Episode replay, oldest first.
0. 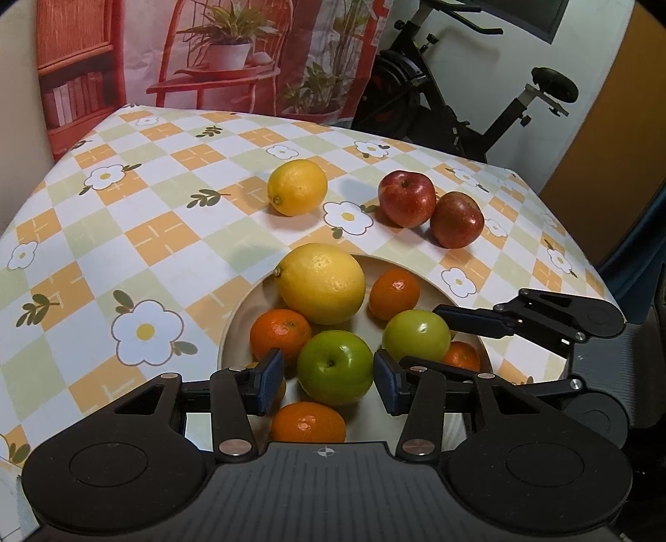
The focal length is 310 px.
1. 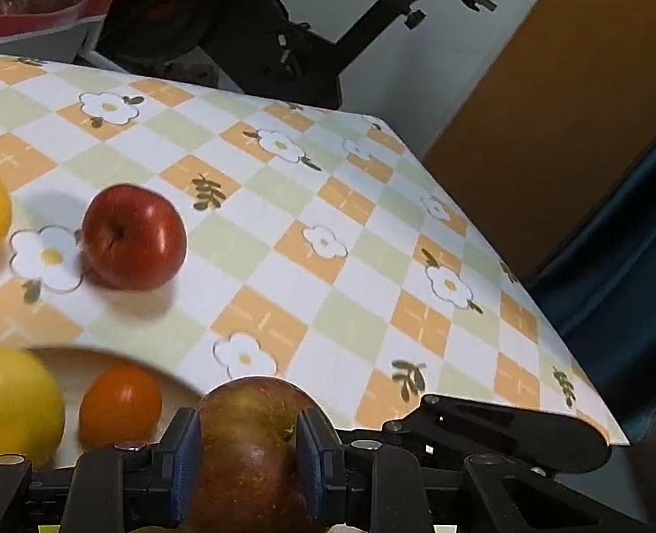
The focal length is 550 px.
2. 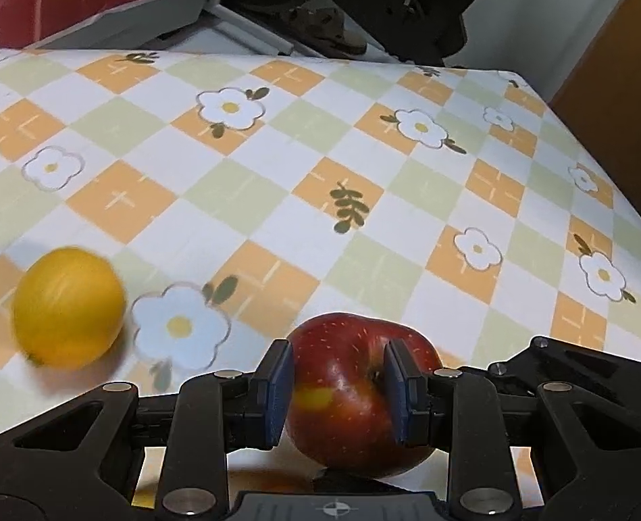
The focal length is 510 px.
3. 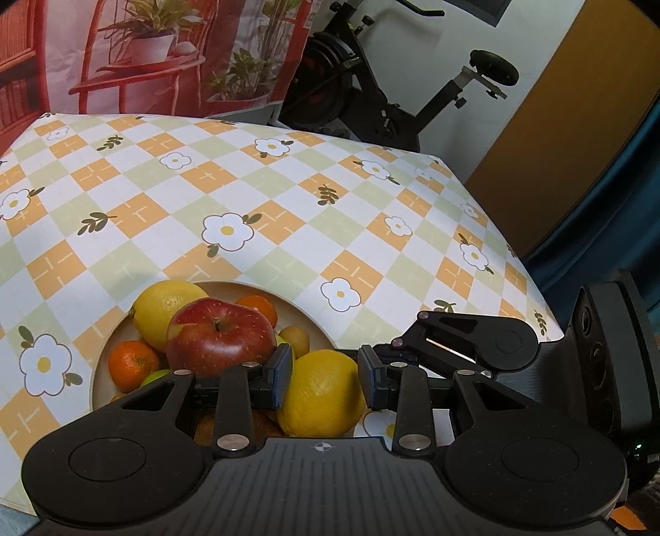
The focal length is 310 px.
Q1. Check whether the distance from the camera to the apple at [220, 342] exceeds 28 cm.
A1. no

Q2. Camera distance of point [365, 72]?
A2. I'd say 109.0 cm.

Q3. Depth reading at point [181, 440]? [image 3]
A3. Approximately 5.7 cm.

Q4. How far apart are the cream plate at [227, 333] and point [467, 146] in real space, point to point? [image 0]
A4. Close to 127.5 cm.

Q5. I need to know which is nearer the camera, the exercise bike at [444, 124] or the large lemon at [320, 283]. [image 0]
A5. The large lemon.

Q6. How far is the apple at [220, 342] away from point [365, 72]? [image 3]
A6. I'd say 133.0 cm.

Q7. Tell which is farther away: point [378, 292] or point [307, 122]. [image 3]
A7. It would be point [307, 122].

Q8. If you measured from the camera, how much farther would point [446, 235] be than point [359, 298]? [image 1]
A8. That's about 16.3 cm.

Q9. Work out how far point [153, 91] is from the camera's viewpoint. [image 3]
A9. That's 68.6 cm.

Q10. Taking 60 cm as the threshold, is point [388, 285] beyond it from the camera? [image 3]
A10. no

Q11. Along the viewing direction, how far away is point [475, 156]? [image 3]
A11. About 128.5 cm from the camera.

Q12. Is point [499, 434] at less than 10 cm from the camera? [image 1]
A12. no

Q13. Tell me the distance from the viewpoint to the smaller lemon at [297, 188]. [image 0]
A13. 27.7 cm.

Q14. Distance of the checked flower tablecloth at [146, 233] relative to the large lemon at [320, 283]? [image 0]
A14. Around 18.0 cm.

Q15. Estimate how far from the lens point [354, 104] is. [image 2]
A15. It's 45.3 cm away.

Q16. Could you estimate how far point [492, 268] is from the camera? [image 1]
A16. 61.0 cm from the camera.

